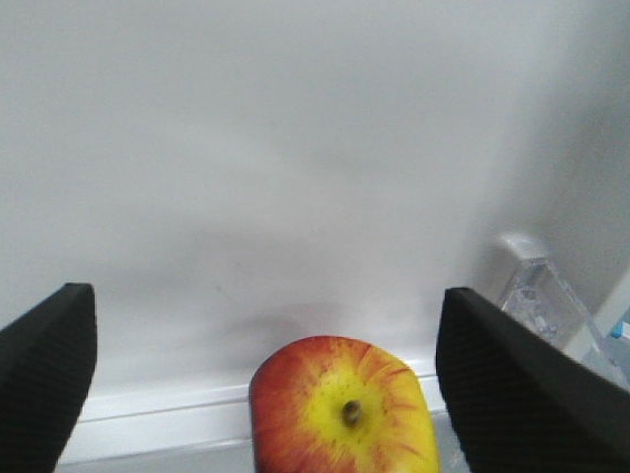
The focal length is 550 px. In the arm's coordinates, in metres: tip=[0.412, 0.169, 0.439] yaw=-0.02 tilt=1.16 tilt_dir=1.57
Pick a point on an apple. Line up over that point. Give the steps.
Apple: pixel (338, 406)
Where the gripper would land: (273, 465)
Error right in the image ~ 0.023 m
Error up in the image ~ 0.018 m
Image right, in the arm's axes = (cos(yaw), sin(yaw)) = (cos(-0.02), sin(-0.02)) = (1.000, -0.020)
Image up, in the arm's axes = (-sin(yaw), cos(yaw)) = (0.020, 1.000)
Move = error right * image right + error up * image up = 0.023 * (1.000, -0.020) + 0.018 * (0.020, 1.000) = (0.023, 0.018) m
Target = tip + move = (0.412, 0.169) + (0.023, 0.018) = (0.435, 0.187) m
Length of the move = sqrt(0.023**2 + 0.018**2) = 0.029 m
Lined up before the move (within 0.02 m)? 0.029 >= 0.02, so no
